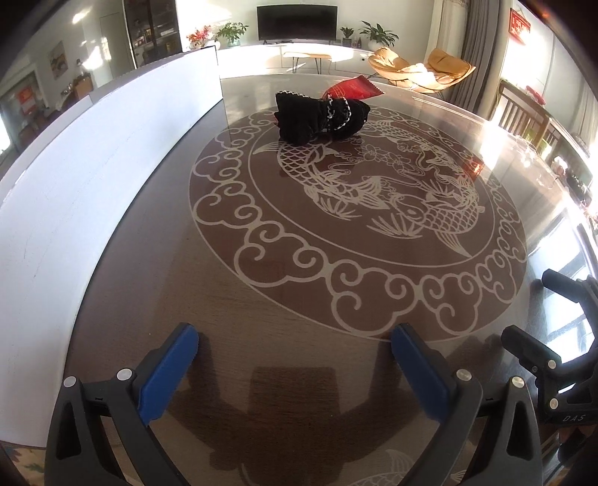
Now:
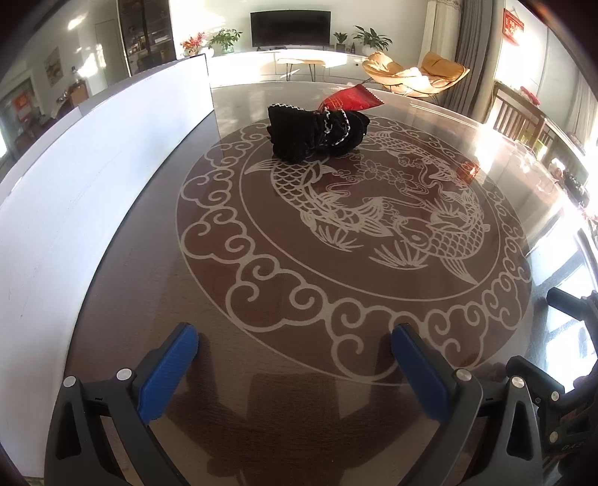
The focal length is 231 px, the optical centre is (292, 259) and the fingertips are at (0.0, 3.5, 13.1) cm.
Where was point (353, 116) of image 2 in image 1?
[354, 103]
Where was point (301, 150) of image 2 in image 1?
[305, 132]
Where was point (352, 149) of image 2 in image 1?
[353, 134]
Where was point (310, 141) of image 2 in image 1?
[313, 125]
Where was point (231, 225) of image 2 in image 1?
[241, 196]
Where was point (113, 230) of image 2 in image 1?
[126, 205]
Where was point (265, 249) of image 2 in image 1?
[272, 217]
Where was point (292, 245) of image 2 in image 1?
[296, 214]
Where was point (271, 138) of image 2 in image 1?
[278, 123]
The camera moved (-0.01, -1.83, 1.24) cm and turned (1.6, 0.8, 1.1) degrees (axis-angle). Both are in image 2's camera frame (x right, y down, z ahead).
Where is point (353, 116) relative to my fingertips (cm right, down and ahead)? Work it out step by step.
In image 1: (354, 103)
Lens distortion: too large to triangulate
Depth by eye ≈ 17.3 cm
Right of the camera ≈ 5.4 cm
Down from the camera ≈ -12.8 cm
Offset = (right, down, depth) - fingertips = (5.4, -12.8, 17.3) - (0.0, 3.5, 13.1) = (5.4, -16.3, 4.2) cm
Would the fingertips close on that exact spot? no
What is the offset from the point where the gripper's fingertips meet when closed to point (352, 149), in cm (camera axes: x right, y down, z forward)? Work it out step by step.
In image 1: (353, 134)
Lens distortion: too large to triangulate
Depth by eye ≈ 19.8 cm
Right of the camera ≈ 5.7 cm
Down from the camera ≈ -10.6 cm
Offset = (right, down, depth) - fingertips = (5.7, -10.6, 19.8) - (0.0, 3.5, 13.1) = (5.7, -14.1, 6.7) cm
Would the fingertips close on that exact spot? no
